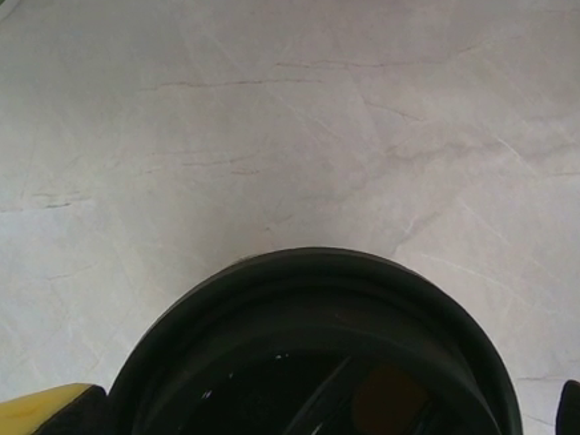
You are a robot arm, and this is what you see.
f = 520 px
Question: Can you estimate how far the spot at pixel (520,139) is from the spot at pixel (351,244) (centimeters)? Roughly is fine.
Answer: around 9 centimeters

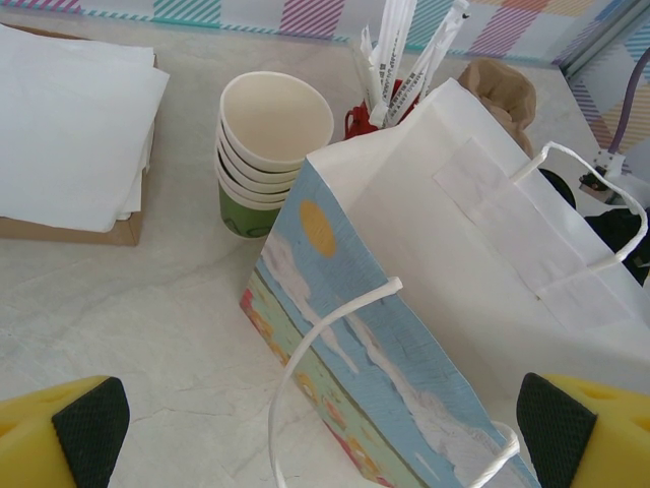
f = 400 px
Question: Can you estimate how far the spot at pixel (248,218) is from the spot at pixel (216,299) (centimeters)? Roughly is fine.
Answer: around 9 centimeters

